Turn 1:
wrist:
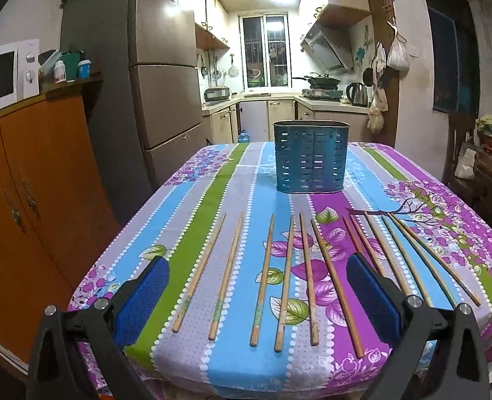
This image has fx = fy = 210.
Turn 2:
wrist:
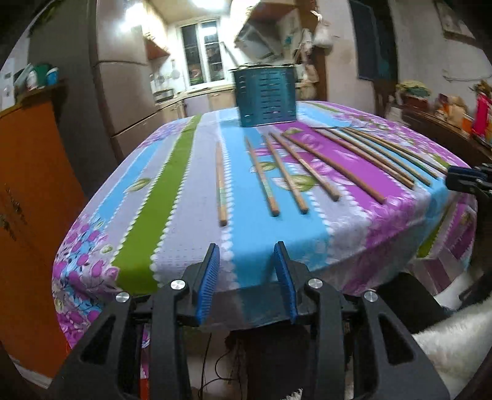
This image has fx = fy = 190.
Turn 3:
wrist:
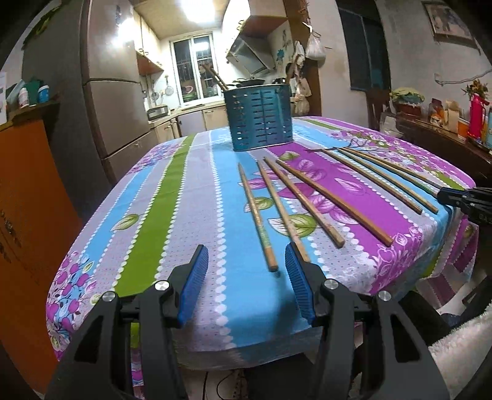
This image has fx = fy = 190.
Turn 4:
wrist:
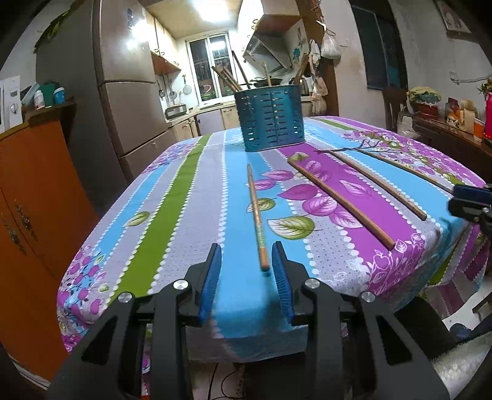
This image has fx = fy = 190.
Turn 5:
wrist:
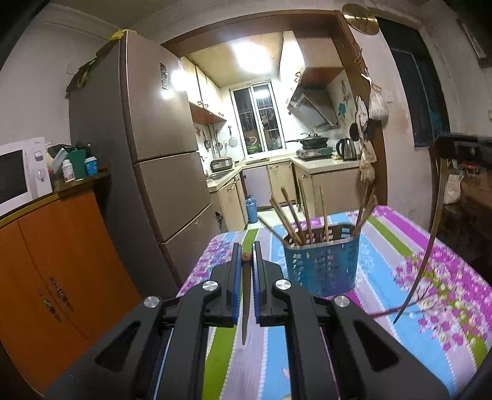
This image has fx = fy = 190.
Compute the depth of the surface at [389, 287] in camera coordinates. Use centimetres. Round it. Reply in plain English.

Depth: 29 centimetres.

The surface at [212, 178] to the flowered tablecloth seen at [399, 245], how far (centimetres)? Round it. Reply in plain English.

Best guess: 206 centimetres.

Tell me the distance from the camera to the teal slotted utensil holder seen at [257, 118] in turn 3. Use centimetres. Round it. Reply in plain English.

Looks like 37 centimetres.

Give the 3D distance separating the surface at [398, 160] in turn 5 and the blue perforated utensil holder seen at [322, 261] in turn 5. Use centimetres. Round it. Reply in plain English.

approx 136 centimetres

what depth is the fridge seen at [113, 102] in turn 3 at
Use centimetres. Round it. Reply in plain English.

About 61 centimetres from the camera.

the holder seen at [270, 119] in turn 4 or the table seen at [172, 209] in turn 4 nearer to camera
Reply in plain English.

The table is nearer the lens.

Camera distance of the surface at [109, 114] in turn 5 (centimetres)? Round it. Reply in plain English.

60 centimetres or so.

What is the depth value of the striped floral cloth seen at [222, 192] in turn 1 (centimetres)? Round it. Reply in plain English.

Close to 47 centimetres.

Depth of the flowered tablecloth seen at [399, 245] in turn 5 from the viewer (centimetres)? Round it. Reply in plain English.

Roughly 39 centimetres.

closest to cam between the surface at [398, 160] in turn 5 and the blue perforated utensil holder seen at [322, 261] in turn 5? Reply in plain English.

The blue perforated utensil holder seen at [322, 261] in turn 5, by the look of it.

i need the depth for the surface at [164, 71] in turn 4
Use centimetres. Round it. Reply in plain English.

Its depth is about 232 centimetres.

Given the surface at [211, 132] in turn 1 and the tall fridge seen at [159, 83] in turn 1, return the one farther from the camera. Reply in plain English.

Farther: the surface at [211, 132] in turn 1

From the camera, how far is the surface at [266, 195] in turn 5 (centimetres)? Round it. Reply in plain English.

Roughly 306 centimetres.

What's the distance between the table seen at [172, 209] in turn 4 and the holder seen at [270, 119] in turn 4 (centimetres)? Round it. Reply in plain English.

My estimate is 27 centimetres.

